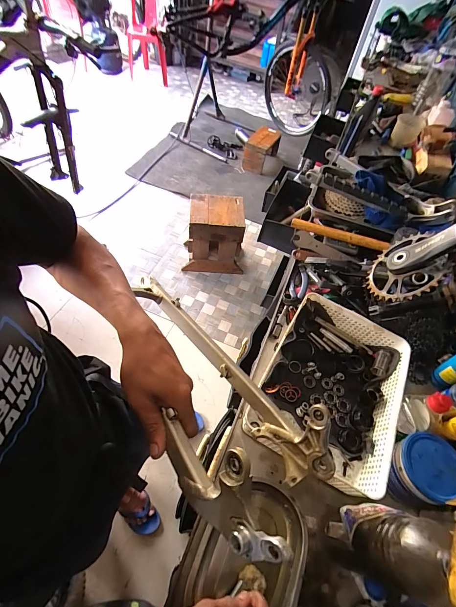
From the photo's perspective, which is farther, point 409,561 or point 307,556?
point 307,556

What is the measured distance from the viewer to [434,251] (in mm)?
433

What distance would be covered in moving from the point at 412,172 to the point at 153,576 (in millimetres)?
1724

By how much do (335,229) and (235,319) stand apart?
0.966 meters

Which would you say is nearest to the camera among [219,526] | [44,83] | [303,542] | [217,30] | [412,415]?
[219,526]

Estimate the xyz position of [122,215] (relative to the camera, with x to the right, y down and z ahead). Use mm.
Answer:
(-727, -609, 1999)

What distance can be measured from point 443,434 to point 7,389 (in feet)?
2.136

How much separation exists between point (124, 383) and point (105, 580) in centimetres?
115.1

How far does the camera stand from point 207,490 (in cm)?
27.5

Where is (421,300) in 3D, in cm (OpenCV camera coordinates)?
(31.6, -0.4, 47.4)

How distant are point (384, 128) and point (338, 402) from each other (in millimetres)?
1331

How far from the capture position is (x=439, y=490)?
0.449m

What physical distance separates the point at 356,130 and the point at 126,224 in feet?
4.866

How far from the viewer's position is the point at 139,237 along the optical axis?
1975 mm

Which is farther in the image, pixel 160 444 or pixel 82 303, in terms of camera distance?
pixel 82 303

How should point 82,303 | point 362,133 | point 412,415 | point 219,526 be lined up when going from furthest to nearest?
point 82,303 > point 362,133 > point 412,415 > point 219,526

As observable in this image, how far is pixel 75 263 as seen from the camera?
1.274 feet

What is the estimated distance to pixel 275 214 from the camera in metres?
1.237

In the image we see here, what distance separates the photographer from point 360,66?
209.4 cm

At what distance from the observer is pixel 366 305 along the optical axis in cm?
72.5

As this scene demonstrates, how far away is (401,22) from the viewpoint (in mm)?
1875

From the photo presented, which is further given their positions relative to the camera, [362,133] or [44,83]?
[44,83]

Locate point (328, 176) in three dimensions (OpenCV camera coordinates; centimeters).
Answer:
(27.6, -35.0, 79.8)
